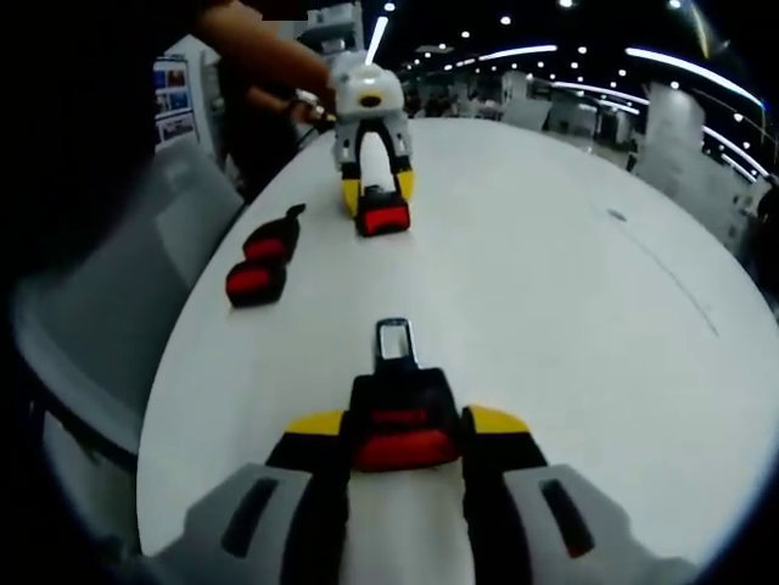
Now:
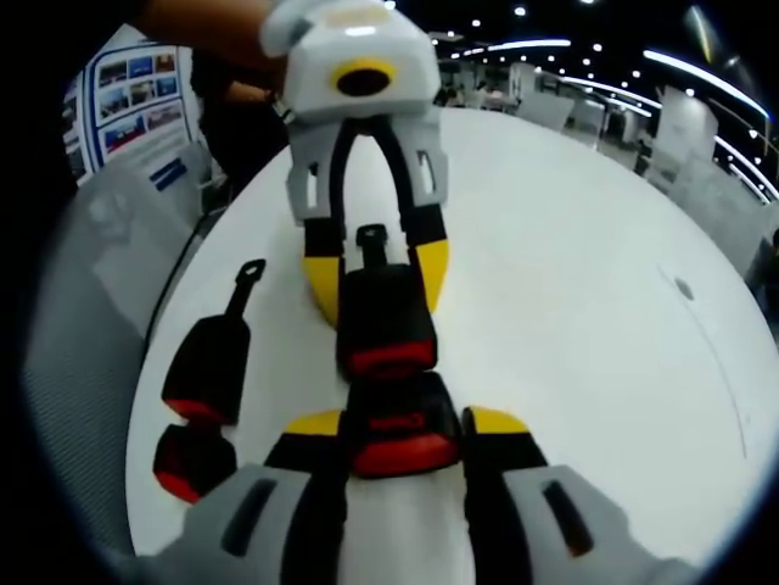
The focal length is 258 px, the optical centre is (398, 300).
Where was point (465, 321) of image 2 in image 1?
[427, 215]
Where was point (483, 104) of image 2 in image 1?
[477, 113]
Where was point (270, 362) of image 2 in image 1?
[314, 238]
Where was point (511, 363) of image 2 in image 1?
[453, 228]
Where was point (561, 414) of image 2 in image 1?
[486, 248]
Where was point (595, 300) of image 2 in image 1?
[520, 211]
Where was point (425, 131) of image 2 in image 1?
[400, 124]
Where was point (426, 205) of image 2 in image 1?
[401, 156]
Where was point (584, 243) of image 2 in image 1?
[522, 189]
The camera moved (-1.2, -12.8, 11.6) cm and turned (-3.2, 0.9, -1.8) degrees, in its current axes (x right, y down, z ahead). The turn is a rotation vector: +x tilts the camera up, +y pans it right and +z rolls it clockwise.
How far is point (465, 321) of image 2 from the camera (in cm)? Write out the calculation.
Match in image 1: (427, 215)
Lens distortion: small
Corrected for the turn = (427, 215) rotated by (3.2, -0.9, 1.8) degrees = (426, 200)
Parallax in y = 200 − 321 = -121 px
Pixels from centre = 200 − 300 = -100 px
Depth = (focal length × move down − pixels from centre × move ahead) / parallax = (258 × (-12.8) − (-100) × 11.6) / (-121) = (-3302.4 − (-1160)) / (-121) = -2142.4 / (-121) = 17.7 cm
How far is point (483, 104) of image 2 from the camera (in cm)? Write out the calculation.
Match in image 1: (477, 113)
Lens distortion: too large to triangulate
Estimated depth ≈ 381.3 cm
